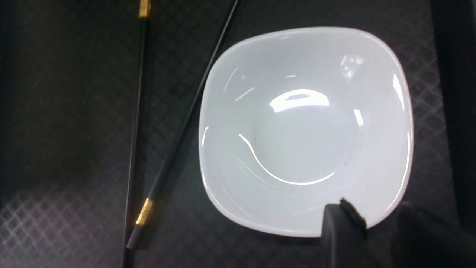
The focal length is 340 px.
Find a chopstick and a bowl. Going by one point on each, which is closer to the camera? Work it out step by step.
Chopstick: pixel (144, 29), depth: about 28.1 cm
Bowl: pixel (306, 130), depth: about 22.9 cm
Compare the depths: 22.9 < 28.1
Closer: bowl
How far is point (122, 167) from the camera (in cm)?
26.4
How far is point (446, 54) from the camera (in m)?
0.215
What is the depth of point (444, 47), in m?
0.217
